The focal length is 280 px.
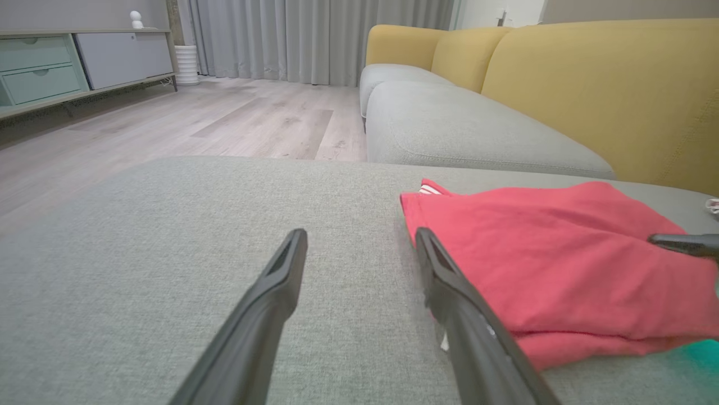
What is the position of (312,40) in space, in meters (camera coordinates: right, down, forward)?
(-0.547, -2.000, 3.103)

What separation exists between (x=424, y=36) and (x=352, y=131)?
1.293 metres

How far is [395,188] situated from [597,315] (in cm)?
21.7

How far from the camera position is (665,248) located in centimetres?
19.4

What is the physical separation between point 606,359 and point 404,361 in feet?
0.421

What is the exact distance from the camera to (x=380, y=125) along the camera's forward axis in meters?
0.886

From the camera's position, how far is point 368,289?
19.5cm

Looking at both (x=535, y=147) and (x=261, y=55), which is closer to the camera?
(x=535, y=147)

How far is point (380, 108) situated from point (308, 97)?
183.1 centimetres

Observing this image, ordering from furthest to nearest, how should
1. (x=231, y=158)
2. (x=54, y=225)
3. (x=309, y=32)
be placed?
(x=309, y=32)
(x=231, y=158)
(x=54, y=225)

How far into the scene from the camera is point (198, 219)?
254mm

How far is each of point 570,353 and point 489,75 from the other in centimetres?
158.8

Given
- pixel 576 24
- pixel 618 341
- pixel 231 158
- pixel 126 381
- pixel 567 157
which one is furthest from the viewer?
pixel 576 24

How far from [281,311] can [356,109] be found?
2.422 metres

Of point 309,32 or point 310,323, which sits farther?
point 309,32

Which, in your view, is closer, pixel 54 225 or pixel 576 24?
pixel 54 225

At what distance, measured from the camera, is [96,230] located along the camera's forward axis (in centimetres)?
23.8

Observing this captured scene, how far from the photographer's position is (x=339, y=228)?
25.2 centimetres

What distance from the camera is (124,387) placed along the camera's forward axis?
0.443 feet

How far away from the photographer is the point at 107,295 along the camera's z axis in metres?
0.179

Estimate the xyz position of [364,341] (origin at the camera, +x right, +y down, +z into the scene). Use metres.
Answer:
(0.003, 0.077, 0.164)

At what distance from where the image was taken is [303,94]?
2.726m

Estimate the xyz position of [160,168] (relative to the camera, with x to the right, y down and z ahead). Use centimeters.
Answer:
(-27.1, -6.3, 36.6)
